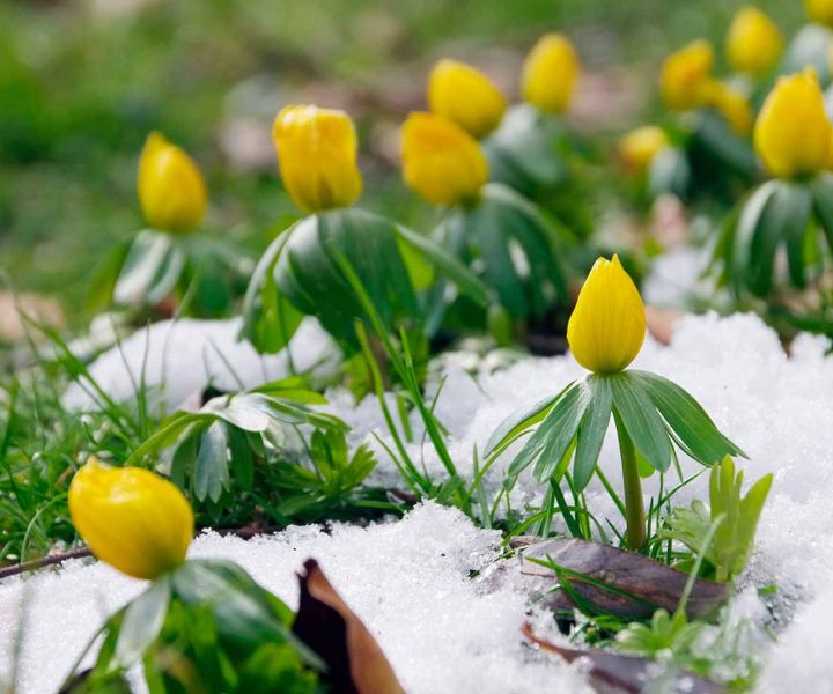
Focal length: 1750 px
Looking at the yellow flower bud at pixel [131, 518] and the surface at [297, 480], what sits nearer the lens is the yellow flower bud at pixel [131, 518].
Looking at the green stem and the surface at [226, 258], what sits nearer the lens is the green stem.
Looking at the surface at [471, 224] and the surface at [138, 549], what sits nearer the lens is the surface at [138, 549].
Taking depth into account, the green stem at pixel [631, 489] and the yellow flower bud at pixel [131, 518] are 0.109 m apart.
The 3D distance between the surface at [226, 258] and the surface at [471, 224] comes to 0.078 m.
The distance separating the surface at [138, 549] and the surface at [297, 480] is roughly 0.103 m.
